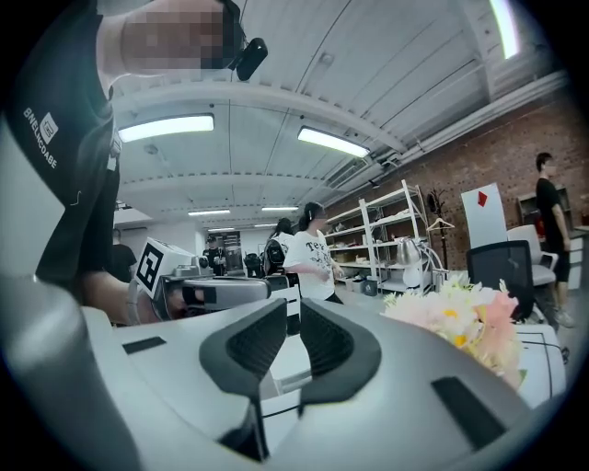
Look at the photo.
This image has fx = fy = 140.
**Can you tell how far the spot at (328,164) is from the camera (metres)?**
Its depth is about 2.829 m.

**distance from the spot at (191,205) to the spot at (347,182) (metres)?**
~4.477 m

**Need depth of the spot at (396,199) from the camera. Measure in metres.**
It's roughly 2.374 m from the lens.

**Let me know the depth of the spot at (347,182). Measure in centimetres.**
The camera is 317.7 cm from the spot at (347,182).

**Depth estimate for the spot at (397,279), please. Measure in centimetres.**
Close to 246.5 cm.

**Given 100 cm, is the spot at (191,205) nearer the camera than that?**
No

